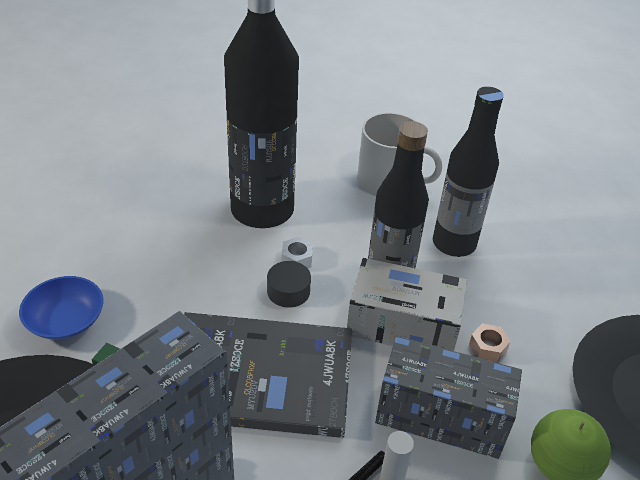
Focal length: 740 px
camera range to the nut at (298, 248) = 37.8 inches
camera-to-box at (449, 397) distance = 28.5 inches
the cylinder at (288, 284) distance to camera = 35.0 inches
pixel (598, 227) camera range = 40.6 inches
